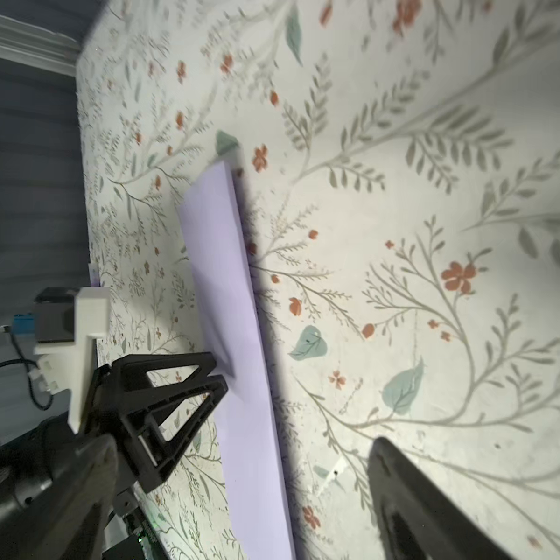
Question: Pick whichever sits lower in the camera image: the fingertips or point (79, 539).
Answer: In the camera image, point (79, 539) appears lower than the fingertips.

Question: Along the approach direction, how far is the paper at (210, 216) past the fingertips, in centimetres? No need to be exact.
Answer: Close to 21 cm.

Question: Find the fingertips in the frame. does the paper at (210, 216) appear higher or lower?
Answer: The paper at (210, 216) is higher in the frame.

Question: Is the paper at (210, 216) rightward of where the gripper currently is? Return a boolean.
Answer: false

